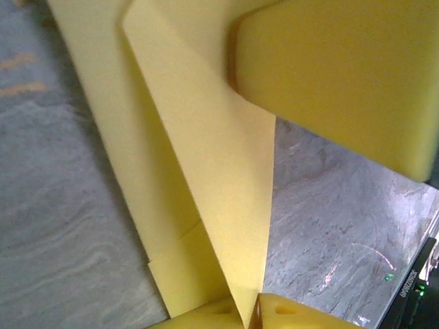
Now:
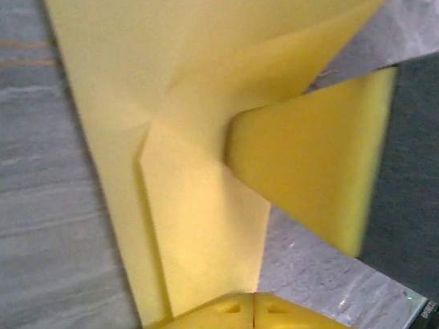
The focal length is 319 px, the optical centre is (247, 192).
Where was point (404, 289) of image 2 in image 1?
[385, 274]
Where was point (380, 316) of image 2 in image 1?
[364, 306]
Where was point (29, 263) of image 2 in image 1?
out of view
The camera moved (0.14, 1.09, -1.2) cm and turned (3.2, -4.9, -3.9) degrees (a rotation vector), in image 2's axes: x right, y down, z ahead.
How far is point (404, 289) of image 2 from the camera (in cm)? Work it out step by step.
Same point in image 1: (385, 274)
Lens distortion: small
Corrected for the turn = (385, 274) rotated by (-3.2, 4.9, 3.9) degrees = (414, 308)
Disparity in y = 308 - 289 = 19 px
Pixels from centre = 308 - 192 = 116 px
Depth = (focal length * move down - pixels from centre * move ahead) / disparity = (319 * 1.09 - 116 * (-1.2)) / 19 = (347.71 - (-139.2)) / 19 = 486.91 / 19 = 25.6 cm
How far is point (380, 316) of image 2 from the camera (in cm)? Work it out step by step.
Same point in image 1: (364, 306)
Lens distortion: small
Corrected for the turn = (364, 306) rotated by (-3.2, 4.9, 3.9) degrees = (390, 340)
Disparity in y = 340 - 316 = 24 px
Pixels from centre = 340 - 192 = 148 px
Depth = (focal length * move down - pixels from centre * move ahead) / disparity = (319 * 1.09 - 148 * (-1.2)) / 24 = (347.71 - (-177.6)) / 24 = 525.31 / 24 = 21.9 cm
